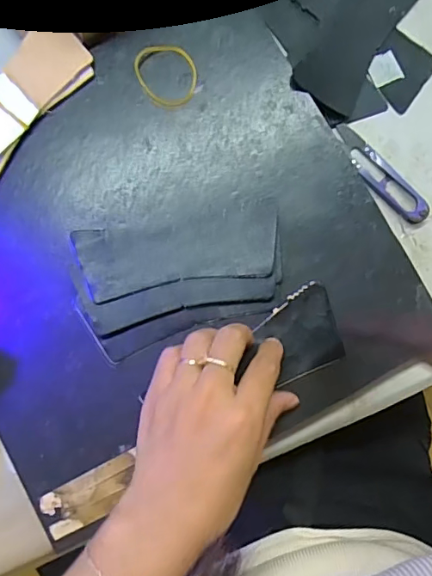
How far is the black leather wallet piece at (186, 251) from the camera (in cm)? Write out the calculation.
Endpoints: (79, 267), (277, 234)
True size: about 13.8 cm
Size in the image = sqrt((277 - 79)^2 + (267 - 234)^2) = 201 px
Focal length: about 500 px
Distance from the camera = focal length * true size / size in the image = 500 * 13.8 / 201 = 34.3 cm
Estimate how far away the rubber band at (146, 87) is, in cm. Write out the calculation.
Endpoints: (134, 74), (198, 75)
True size: about 4.6 cm
Size in the image = sqrt((198 - 134)^2 + (75 - 74)^2) = 64 px
Distance from the camera = focal length * true size / size in the image = 500 * 4.6 / 64 = 35.9 cm
